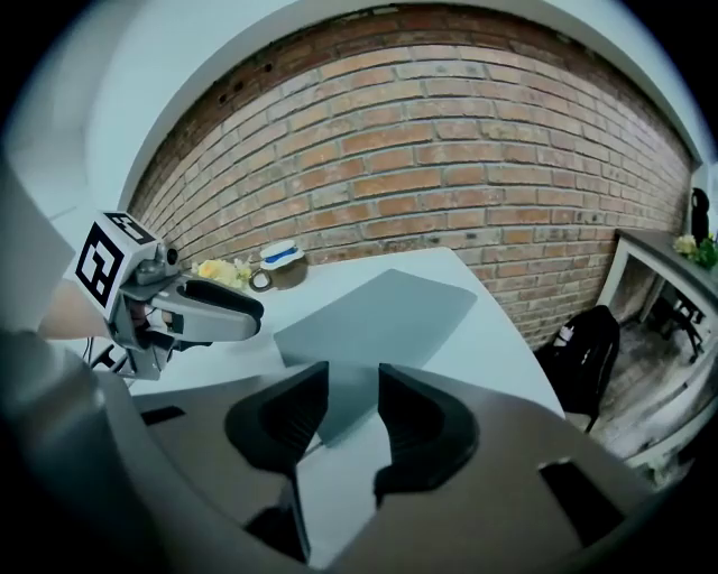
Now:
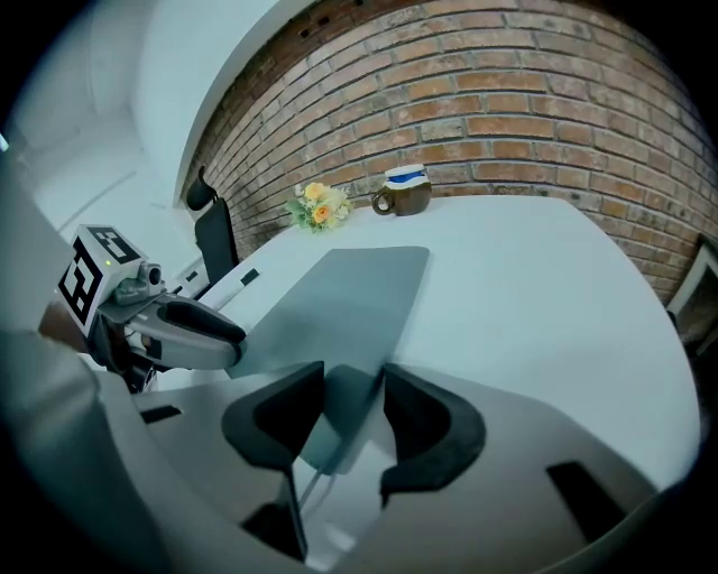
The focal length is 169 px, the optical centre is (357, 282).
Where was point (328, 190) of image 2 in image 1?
[222, 265]
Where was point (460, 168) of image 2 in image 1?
[350, 230]
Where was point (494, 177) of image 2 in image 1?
[382, 234]
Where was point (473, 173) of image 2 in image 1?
[363, 233]
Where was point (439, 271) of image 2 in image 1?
[267, 362]
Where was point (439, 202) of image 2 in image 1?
[320, 270]
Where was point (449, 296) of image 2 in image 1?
hidden
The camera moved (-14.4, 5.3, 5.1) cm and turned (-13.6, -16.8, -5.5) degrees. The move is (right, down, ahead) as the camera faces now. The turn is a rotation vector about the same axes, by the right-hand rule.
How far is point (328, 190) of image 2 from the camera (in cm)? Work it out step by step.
In image 1: (222, 265)
Lens distortion: too large to triangulate
Estimated depth: about 35.7 cm
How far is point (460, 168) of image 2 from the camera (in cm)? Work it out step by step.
In image 1: (350, 230)
Lens distortion: too large to triangulate
Estimated depth: about 36.7 cm
